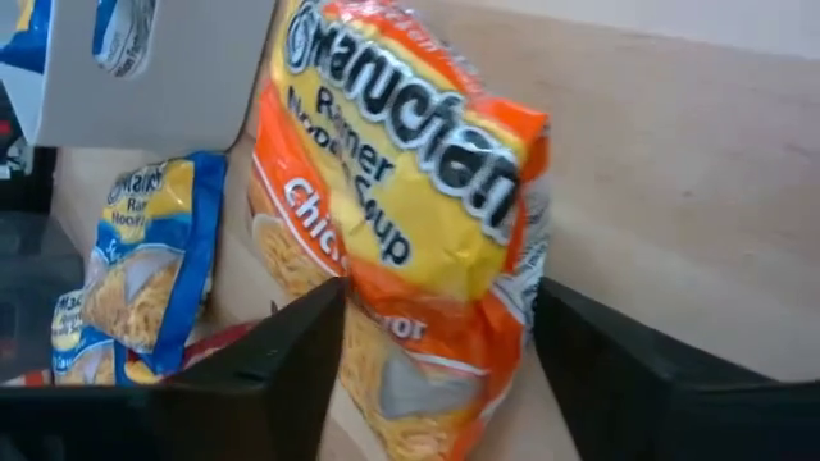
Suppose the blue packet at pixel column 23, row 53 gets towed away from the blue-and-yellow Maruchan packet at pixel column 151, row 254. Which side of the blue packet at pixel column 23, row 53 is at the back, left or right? right
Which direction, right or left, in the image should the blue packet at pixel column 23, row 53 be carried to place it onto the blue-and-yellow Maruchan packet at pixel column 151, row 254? right
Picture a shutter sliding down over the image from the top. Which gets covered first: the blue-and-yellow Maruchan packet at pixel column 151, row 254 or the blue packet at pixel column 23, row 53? the blue packet
